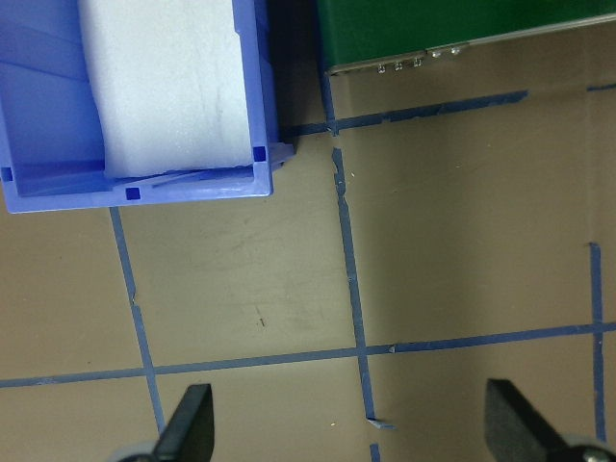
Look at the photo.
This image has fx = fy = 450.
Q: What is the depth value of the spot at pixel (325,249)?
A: 0.455 m
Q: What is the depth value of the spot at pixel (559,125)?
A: 0.414 m
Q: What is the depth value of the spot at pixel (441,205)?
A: 0.437 m
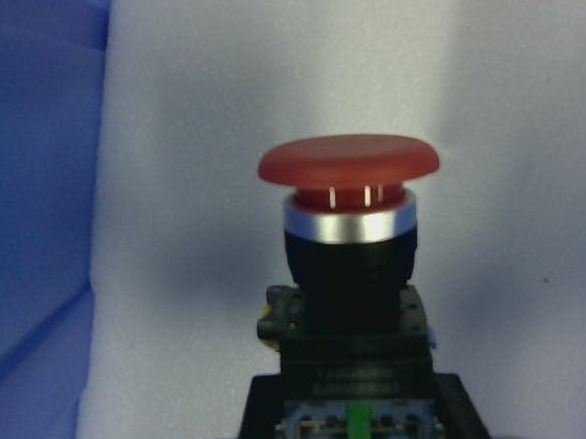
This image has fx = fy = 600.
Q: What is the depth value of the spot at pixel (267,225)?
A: 0.187 m
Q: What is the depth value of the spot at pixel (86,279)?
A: 0.193 m
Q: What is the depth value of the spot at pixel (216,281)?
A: 0.191 m
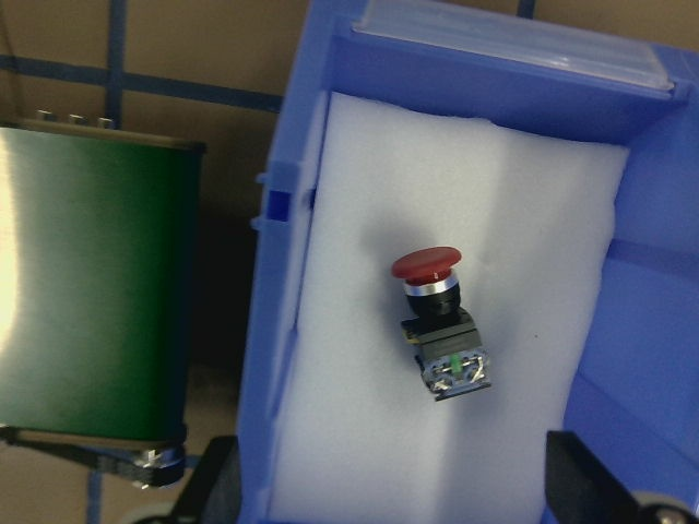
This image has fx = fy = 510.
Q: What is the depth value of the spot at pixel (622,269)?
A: 0.280 m
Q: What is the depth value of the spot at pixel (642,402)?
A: 0.249 m
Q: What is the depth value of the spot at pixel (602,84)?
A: 0.244 m
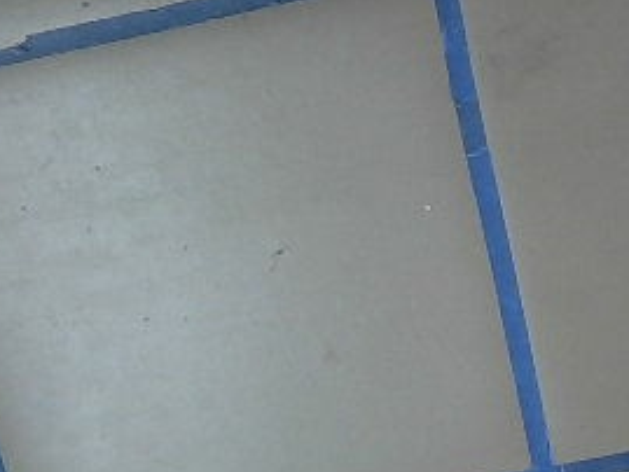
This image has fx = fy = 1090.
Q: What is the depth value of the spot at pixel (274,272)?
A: 0.482 m
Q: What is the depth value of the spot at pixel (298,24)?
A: 0.449 m
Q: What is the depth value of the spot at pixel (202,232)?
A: 0.480 m
